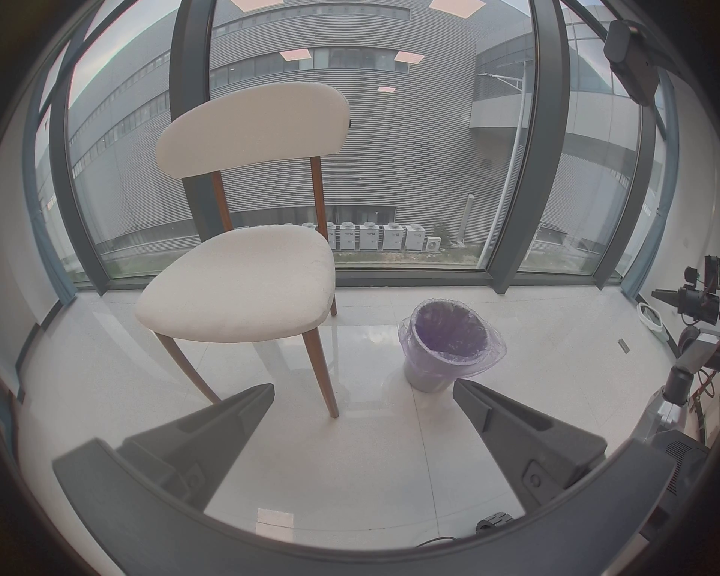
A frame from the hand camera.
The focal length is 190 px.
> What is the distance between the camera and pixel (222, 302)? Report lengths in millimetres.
approx. 246 mm
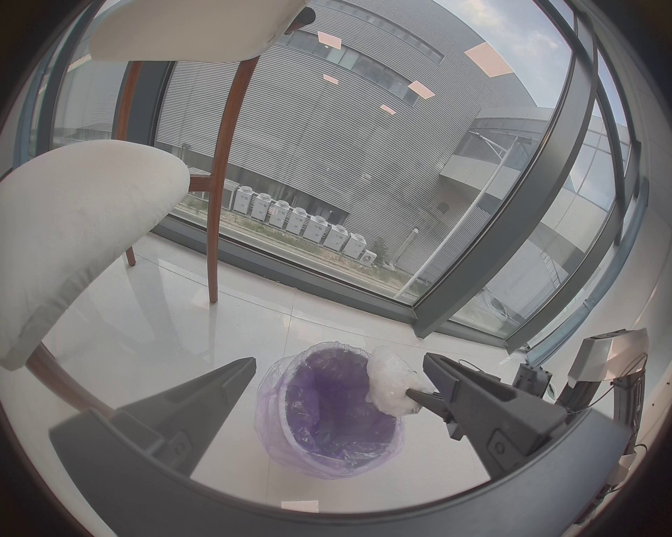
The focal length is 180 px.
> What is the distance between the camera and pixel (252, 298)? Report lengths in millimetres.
approx. 582 mm
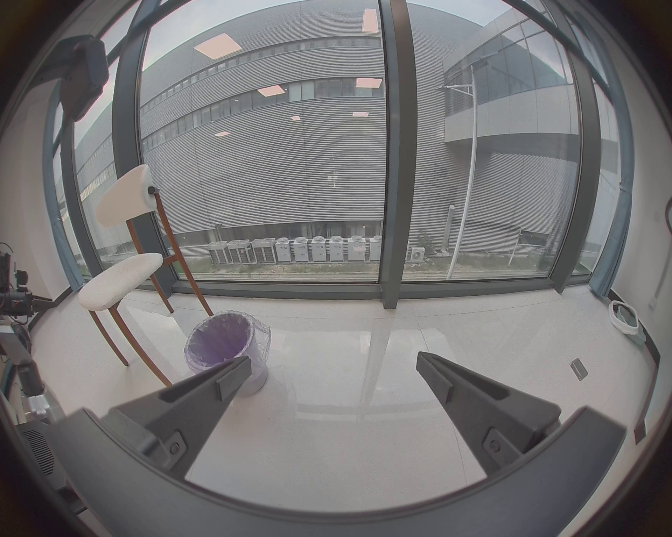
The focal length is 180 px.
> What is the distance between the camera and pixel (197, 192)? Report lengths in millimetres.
approx. 785 mm
